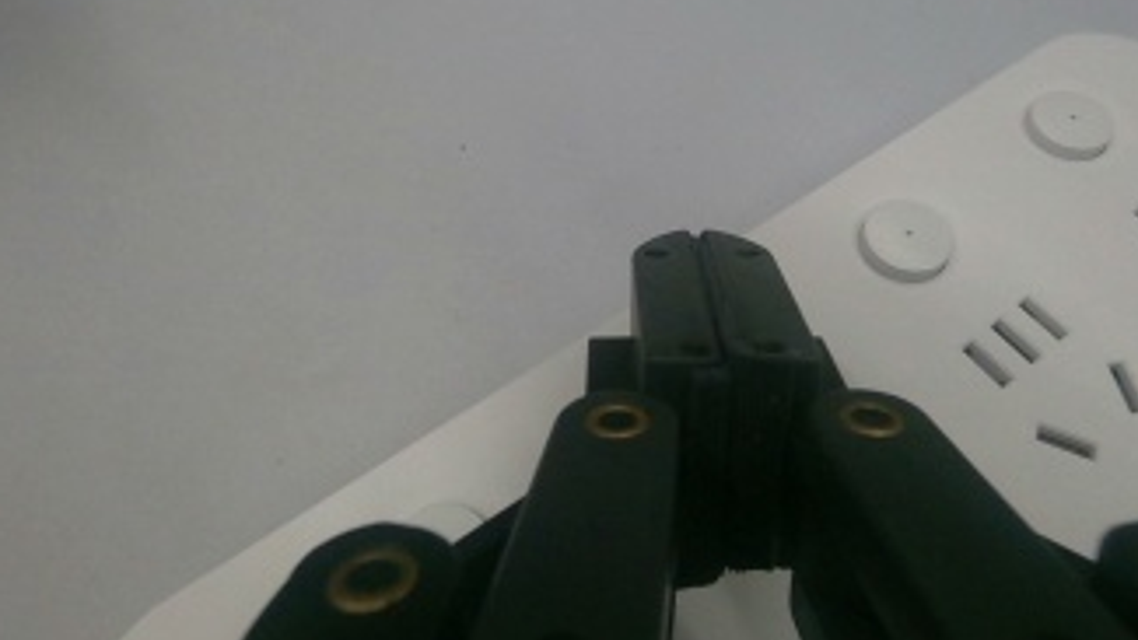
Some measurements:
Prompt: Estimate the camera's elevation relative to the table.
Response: about 13.4 cm

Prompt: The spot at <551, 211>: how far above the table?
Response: about 0.0 cm

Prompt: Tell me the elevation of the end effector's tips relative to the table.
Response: about 3.5 cm

